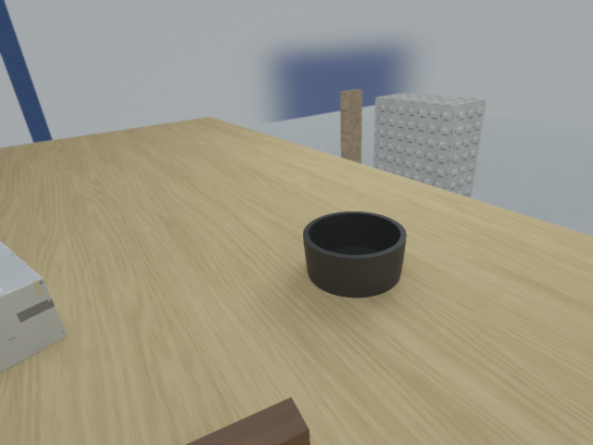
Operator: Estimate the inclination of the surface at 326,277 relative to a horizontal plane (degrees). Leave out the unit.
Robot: 86
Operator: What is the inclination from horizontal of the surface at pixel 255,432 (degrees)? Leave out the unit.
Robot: 0
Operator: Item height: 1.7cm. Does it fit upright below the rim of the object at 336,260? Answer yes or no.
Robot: Yes
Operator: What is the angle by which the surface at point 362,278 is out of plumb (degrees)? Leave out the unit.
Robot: 4
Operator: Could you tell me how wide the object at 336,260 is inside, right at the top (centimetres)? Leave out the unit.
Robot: 7.1
